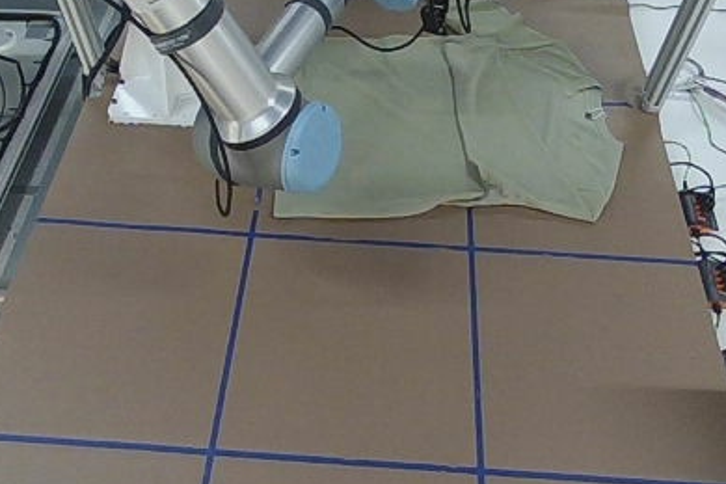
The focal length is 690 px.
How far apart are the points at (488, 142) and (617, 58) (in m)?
0.424
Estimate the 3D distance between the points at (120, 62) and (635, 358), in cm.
114.7
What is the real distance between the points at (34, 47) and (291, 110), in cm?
226.1
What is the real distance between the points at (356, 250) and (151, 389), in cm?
42.2
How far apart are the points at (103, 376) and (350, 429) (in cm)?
40.2
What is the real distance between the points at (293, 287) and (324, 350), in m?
0.136
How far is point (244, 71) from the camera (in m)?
0.779
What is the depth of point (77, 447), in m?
1.025
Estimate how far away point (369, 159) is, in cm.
136.1
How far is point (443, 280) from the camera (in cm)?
120.1
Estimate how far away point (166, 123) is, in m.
1.402
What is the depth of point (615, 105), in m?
1.457
